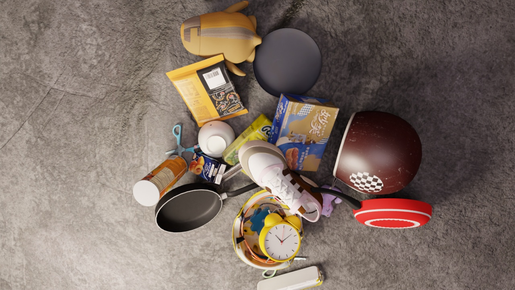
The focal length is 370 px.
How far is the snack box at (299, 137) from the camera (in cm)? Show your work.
Edges: (312, 97), (290, 169)
Real size parallel to the image plane ≈ 21.1 cm
Size in pixels = √((312 - 290)² + (169 - 97)²) = 75 px
Depth = focal length × real size / size in pixels = 370 × 21.1 / 75 = 104.1 cm
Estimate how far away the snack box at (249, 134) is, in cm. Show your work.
Edges: (227, 163), (271, 120)
Real size parallel to the image plane ≈ 18.0 cm
Size in pixels = √((271 - 227)² + (163 - 120)²) = 62 px
Depth = focal length × real size / size in pixels = 370 × 18.0 / 62 = 107.4 cm
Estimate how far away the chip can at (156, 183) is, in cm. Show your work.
Edges: (136, 200), (186, 161)
Real size parallel to the image plane ≈ 18.3 cm
Size in pixels = √((186 - 136)² + (200 - 161)²) = 63 px
Depth = focal length × real size / size in pixels = 370 × 18.3 / 63 = 107.5 cm
